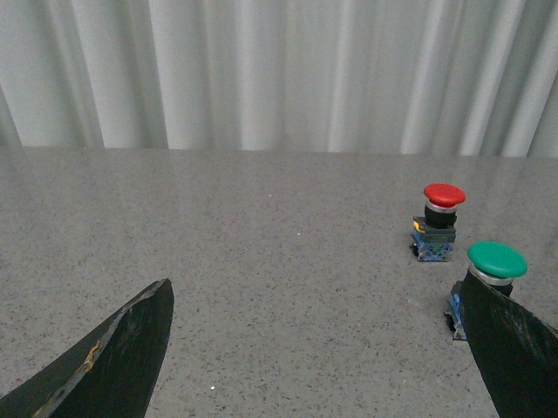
Question: The green button at 493,273 closer than 5 inches to the fingertips?
Answer: no

